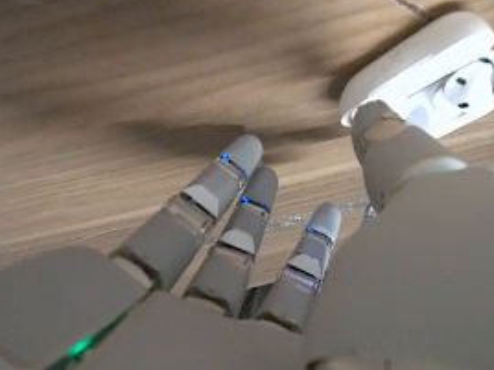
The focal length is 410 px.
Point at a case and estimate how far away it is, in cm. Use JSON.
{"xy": [441, 72], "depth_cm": 14.6}
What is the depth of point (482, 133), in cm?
24.8
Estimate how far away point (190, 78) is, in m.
0.147
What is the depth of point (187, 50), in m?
0.134
